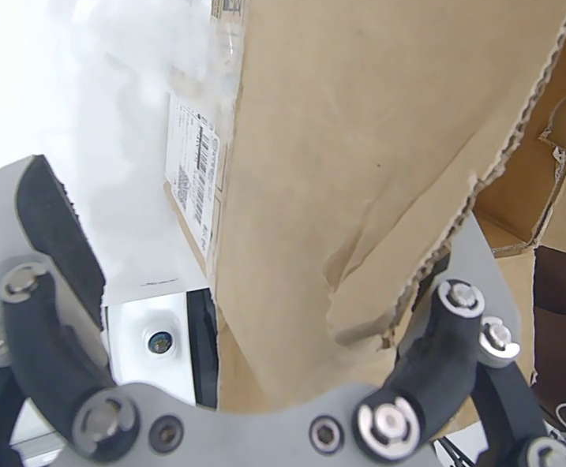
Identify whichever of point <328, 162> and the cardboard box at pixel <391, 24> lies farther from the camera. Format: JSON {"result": "point <328, 162>"}
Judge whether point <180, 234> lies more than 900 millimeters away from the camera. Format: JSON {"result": false}
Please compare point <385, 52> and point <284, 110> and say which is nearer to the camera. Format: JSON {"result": "point <385, 52>"}
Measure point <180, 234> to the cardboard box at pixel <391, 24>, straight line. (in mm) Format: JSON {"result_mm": 321}
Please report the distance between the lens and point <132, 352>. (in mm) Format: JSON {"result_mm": 736}
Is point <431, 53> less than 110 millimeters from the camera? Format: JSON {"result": true}
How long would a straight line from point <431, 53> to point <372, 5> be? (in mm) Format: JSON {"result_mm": 22}
